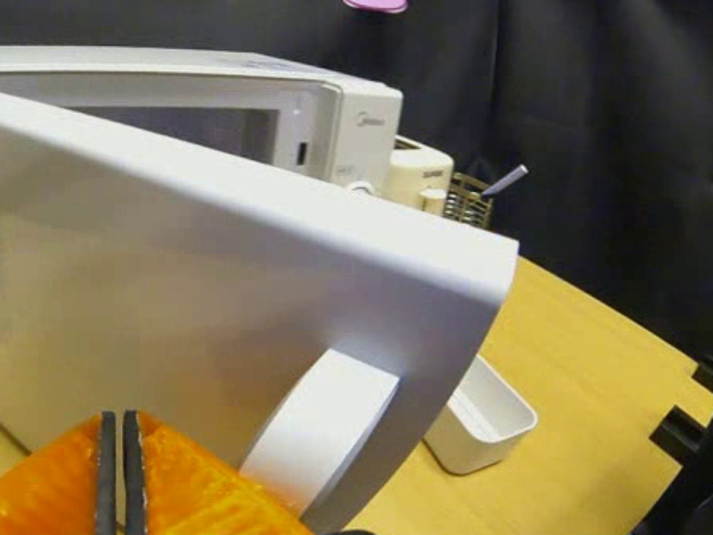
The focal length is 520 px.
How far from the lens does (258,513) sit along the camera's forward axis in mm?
96

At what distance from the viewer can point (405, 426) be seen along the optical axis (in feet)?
0.453

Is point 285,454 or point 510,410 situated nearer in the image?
point 285,454

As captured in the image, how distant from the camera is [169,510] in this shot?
9.2cm

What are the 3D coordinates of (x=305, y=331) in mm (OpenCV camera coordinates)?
(-13, 19, 132)

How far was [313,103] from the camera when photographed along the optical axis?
1.281 feet

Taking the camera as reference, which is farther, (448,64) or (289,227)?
(448,64)

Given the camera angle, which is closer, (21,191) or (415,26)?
(21,191)

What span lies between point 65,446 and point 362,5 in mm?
957

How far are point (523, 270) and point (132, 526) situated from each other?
0.693 meters

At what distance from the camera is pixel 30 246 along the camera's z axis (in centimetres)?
16.2

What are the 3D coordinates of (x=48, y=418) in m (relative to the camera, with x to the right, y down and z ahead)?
(-0.144, 0.093, 0.210)

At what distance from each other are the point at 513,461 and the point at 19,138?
16.14 inches

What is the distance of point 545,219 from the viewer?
1170mm

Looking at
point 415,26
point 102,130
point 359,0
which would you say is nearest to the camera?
point 102,130

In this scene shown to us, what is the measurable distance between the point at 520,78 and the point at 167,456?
47.60 inches

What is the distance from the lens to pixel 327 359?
12.9 cm

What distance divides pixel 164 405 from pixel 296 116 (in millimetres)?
296

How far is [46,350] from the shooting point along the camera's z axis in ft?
0.607

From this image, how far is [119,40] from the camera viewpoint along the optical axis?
23.97 inches

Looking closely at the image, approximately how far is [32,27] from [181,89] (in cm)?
43.0

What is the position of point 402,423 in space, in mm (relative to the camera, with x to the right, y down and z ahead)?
(16, 48, 138)

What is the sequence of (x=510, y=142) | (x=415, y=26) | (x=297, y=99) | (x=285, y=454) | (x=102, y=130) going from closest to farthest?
(x=285, y=454)
(x=102, y=130)
(x=297, y=99)
(x=415, y=26)
(x=510, y=142)
